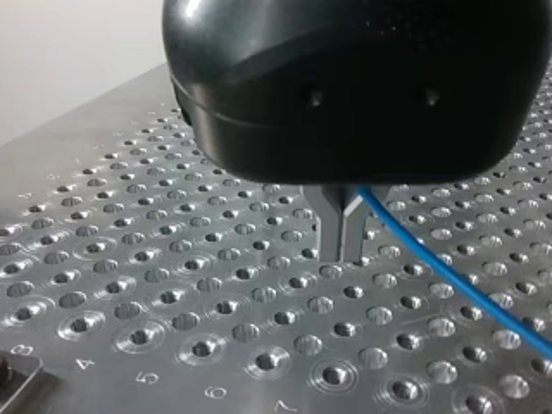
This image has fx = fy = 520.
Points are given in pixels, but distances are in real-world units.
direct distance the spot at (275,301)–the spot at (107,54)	133 cm
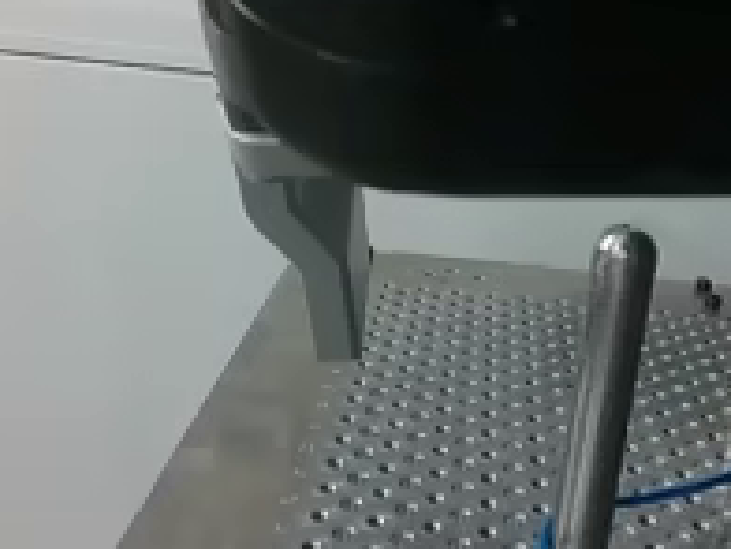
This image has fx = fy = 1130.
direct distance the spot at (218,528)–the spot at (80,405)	94 cm
